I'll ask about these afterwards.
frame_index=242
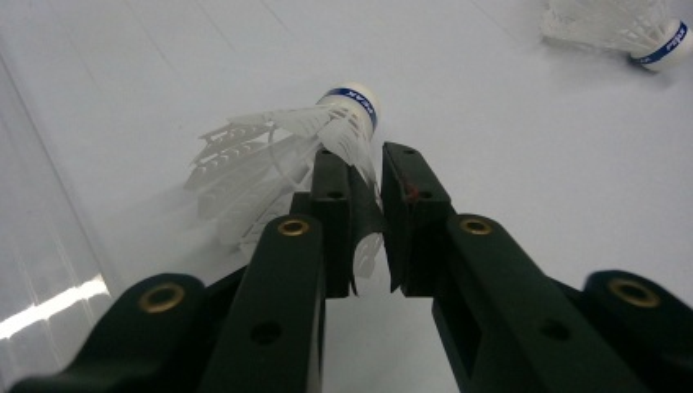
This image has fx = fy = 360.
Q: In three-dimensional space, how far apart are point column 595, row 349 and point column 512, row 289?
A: 1.4 centimeters
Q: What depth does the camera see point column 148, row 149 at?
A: 14.1 centimeters
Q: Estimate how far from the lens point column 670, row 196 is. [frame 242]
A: 17.7 centimeters
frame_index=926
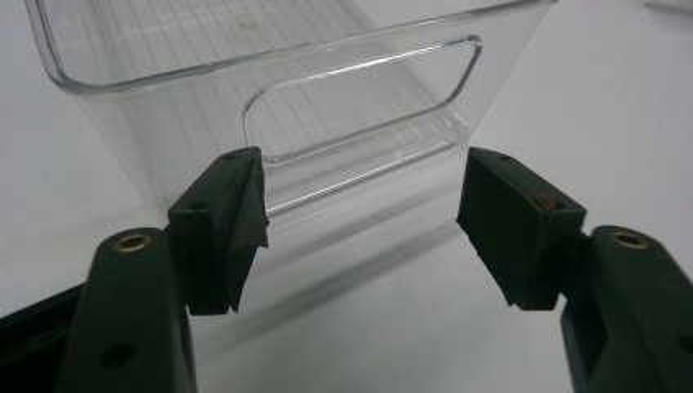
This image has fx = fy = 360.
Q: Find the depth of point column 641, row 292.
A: 6.1 centimeters
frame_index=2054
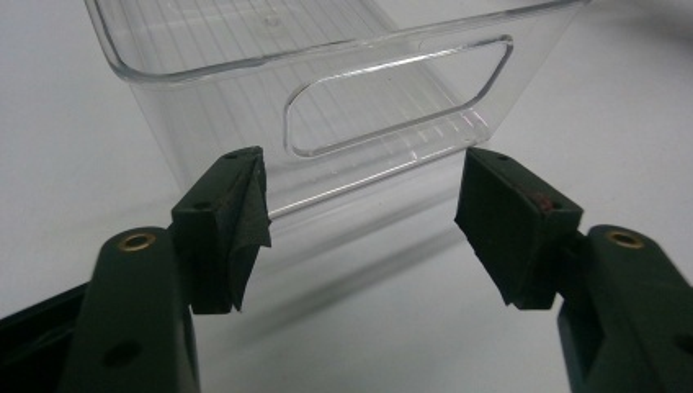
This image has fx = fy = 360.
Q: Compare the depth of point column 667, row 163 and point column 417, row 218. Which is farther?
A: point column 667, row 163
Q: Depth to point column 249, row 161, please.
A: 9.4 centimeters
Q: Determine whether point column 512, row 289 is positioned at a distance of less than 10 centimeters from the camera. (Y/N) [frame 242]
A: Y
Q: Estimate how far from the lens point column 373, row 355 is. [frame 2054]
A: 12.8 centimeters
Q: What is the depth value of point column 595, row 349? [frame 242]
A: 5.0 centimeters
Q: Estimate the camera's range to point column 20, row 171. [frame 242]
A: 12.8 centimeters
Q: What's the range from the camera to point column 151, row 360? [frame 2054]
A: 5.1 centimeters
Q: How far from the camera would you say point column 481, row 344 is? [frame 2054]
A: 13.5 centimeters
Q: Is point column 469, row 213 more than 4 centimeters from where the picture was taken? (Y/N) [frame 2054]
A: Y
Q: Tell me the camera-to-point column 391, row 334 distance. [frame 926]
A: 13.3 centimeters
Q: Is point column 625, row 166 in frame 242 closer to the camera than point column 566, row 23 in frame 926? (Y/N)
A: Y
